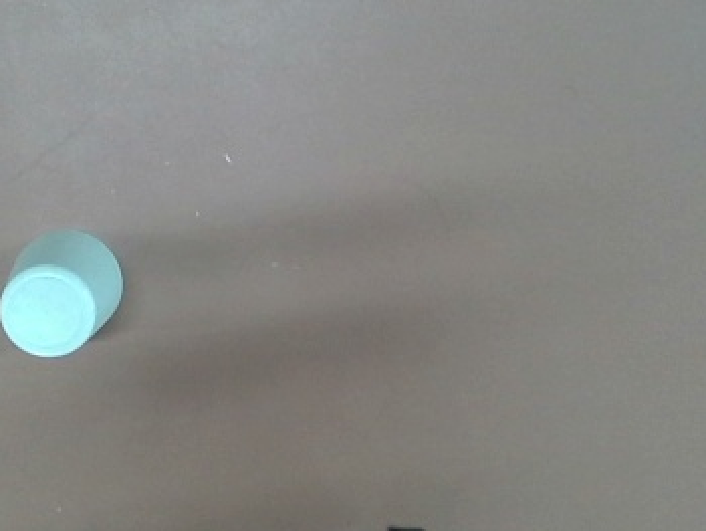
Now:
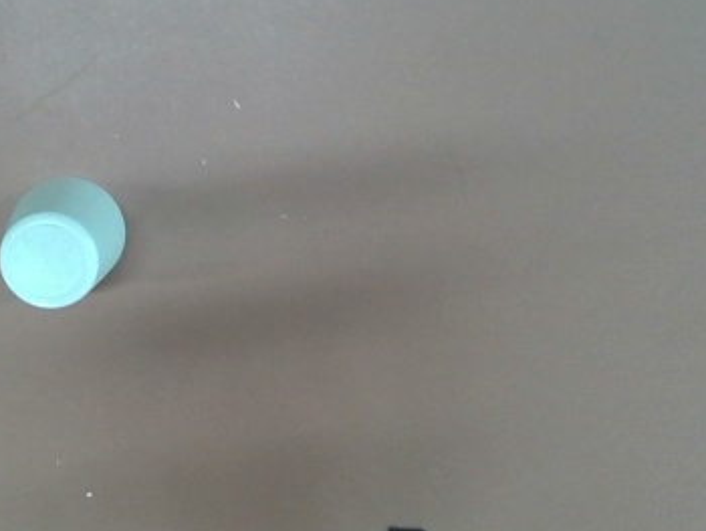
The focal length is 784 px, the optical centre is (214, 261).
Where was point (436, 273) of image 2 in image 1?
[425, 317]
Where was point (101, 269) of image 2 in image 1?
[99, 318]
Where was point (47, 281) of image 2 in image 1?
[46, 331]
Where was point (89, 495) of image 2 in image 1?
out of view
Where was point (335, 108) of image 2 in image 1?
[322, 160]
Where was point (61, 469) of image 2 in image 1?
[62, 516]
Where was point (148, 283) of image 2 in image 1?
[145, 331]
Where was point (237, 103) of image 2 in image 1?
[227, 158]
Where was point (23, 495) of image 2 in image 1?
out of view
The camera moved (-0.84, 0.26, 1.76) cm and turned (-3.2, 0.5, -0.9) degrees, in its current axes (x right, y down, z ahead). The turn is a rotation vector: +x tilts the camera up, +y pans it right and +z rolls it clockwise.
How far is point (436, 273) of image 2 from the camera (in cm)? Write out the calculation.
In image 1: (425, 317)
Lens distortion: small
Without the rotation = (425, 317) rotated by (3.2, -0.5, 0.9) degrees = (417, 276)
Parallax in x = 417 - 436 = -19 px
Pixels from centre = 417 - 214 = 203 px
Depth = (focal length · move right - pixels from centre · move ahead) / parallax = (784 · (-0.84) - 203 · 1.76) / (-19) = (-658.56 - 357.28) / (-19) = -1015.84 / (-19) = 53.5 cm
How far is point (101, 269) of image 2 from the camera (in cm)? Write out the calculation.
In image 1: (99, 318)
Lens distortion: small
Without the rotation = (99, 318) rotated by (3.2, -0.5, 0.9) degrees = (92, 272)
Parallax in x = 92 - 101 = -9 px, too small to triangulate
Depth by eye ≈ 46.1 cm
